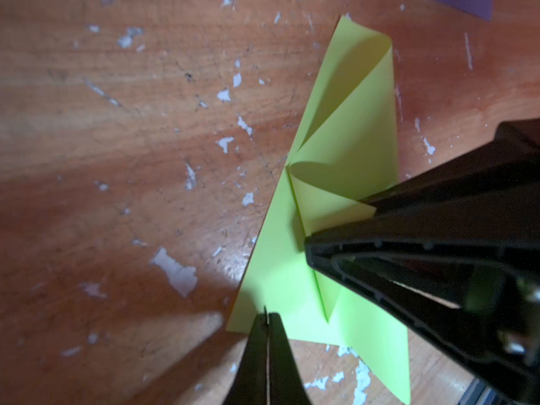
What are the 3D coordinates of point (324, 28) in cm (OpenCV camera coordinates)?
(2.6, -7.8, 10.6)

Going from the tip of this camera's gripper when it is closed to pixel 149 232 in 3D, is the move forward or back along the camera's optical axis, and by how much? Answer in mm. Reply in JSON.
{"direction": "back", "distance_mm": 20}

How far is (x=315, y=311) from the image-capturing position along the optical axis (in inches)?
4.71

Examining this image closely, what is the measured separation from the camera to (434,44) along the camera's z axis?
0.511 feet

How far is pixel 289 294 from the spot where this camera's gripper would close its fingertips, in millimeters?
19

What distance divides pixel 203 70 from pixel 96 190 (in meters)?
0.052

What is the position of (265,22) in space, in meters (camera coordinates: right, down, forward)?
(-0.002, -0.069, 0.091)

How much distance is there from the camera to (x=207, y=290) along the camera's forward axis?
0.089 meters

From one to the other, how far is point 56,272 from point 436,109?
223 mm

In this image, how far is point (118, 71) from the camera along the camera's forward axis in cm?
6.8

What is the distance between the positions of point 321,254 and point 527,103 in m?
0.345

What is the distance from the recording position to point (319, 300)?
12.1 cm

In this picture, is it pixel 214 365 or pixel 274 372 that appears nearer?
pixel 274 372

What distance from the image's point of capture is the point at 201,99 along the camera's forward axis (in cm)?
8.1

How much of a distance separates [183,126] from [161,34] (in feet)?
0.091

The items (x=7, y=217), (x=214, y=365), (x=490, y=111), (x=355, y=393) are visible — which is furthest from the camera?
(x=490, y=111)

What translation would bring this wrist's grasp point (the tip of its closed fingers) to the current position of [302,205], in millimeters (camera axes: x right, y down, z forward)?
(17, -47, 7)

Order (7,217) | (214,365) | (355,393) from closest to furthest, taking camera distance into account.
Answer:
(7,217) → (214,365) → (355,393)

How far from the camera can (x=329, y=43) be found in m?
0.109

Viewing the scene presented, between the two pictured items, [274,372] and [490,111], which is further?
[490,111]

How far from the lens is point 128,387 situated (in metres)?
0.078

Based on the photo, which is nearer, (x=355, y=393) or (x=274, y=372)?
(x=274, y=372)

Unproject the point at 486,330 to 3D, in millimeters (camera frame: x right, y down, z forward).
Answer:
(72, 40, 78)

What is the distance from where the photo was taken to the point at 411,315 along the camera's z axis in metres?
0.091

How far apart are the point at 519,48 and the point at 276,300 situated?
1.138 ft

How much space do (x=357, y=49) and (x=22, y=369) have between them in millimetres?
175

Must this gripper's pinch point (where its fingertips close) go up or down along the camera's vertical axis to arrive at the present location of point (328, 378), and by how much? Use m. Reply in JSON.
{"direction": "down", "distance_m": 0.044}
